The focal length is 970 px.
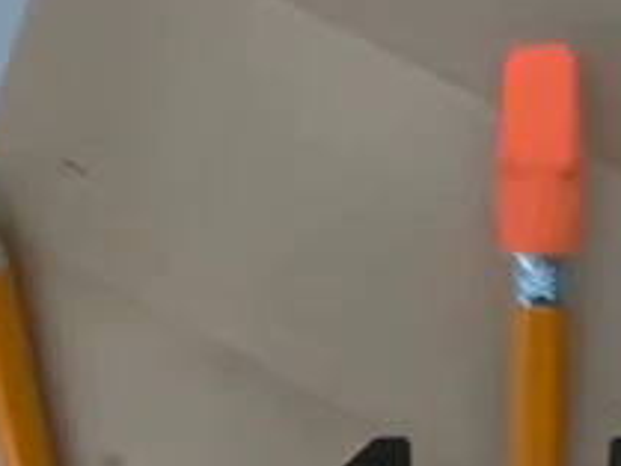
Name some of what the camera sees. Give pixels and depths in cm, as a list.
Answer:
- orange pencil (542, 375): 12.3 cm

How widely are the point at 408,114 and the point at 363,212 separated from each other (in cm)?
1.4

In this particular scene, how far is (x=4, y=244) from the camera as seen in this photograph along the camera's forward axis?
0.14 m

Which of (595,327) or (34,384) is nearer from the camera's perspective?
(595,327)

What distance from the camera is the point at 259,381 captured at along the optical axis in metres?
0.14

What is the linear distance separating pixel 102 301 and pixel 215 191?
24 mm

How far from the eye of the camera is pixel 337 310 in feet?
0.44

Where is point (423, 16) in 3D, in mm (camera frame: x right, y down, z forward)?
(15, -28, 125)

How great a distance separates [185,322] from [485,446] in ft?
0.15

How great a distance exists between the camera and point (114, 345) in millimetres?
143

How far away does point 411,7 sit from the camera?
0.411 ft

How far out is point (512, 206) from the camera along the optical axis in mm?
121

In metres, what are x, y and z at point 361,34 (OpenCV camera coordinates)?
(0.007, -0.026, 0.127)

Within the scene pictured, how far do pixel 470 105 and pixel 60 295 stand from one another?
65mm

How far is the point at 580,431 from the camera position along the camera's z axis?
12.7 cm

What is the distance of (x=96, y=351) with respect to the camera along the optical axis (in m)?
0.14

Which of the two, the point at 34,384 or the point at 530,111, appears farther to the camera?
the point at 34,384
